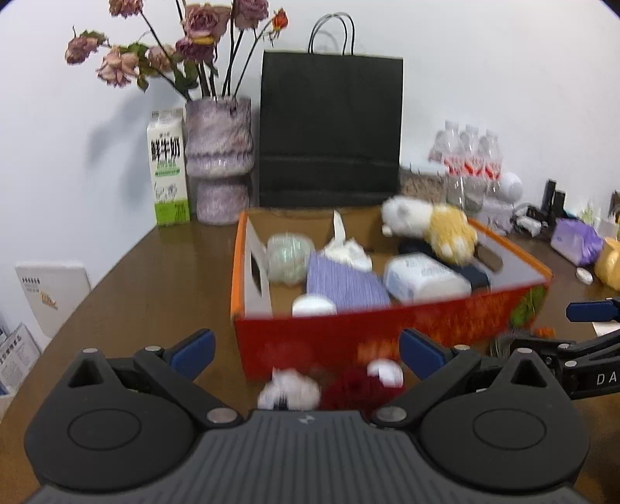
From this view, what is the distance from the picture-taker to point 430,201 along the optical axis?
54.1cm

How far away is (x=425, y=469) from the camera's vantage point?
0.134 feet

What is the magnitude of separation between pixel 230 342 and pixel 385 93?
464 mm

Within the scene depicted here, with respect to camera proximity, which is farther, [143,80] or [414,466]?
[143,80]

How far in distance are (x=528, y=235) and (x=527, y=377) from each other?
2.183 ft

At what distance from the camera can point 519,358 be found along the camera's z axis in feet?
0.244

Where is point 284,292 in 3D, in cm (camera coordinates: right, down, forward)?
(-2.7, 3.8, 33.1)

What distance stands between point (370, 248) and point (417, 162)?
24.7cm

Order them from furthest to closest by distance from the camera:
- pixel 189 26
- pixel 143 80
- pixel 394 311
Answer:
pixel 143 80 > pixel 189 26 > pixel 394 311

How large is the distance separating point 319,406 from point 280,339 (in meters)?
0.055

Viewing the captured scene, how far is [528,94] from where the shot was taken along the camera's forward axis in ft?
1.692

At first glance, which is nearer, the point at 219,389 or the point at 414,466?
the point at 414,466

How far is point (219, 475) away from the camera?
0.132ft

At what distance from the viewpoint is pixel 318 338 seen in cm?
19.9

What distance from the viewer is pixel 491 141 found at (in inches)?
21.86

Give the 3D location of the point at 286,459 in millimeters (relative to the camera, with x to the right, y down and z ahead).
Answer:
(-4, 38, 46)

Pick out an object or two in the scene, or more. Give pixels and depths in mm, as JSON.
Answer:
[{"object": "black paper bag", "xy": [329, 128], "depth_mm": 474}, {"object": "purple cloth", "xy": [341, 283], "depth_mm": 307}, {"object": "orange-rimmed red cardboard box", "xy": [348, 333], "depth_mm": 202}, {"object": "milk carton", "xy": [167, 166], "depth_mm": 497}, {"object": "wipes pack", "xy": [418, 277], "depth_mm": 284}]

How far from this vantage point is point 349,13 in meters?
0.450
